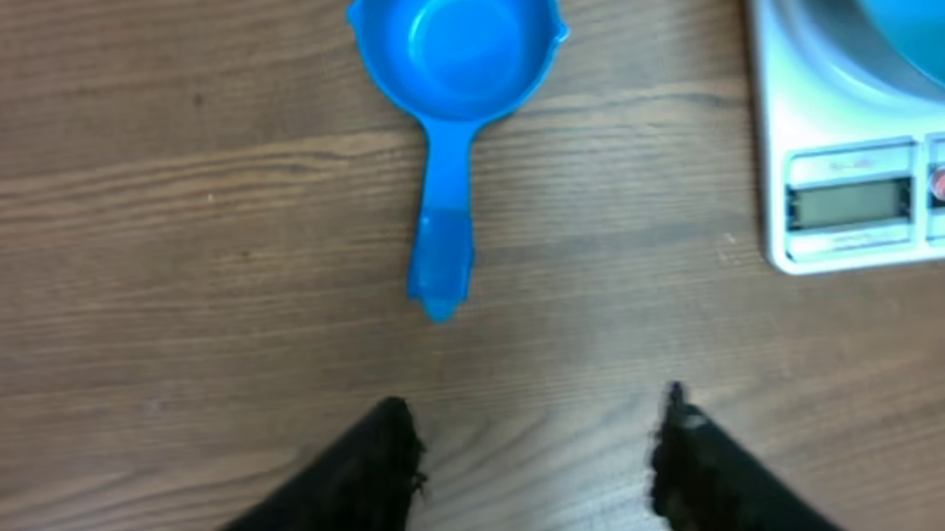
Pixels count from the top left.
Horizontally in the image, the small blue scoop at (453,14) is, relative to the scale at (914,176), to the left.
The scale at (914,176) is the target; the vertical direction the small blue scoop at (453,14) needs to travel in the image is down.
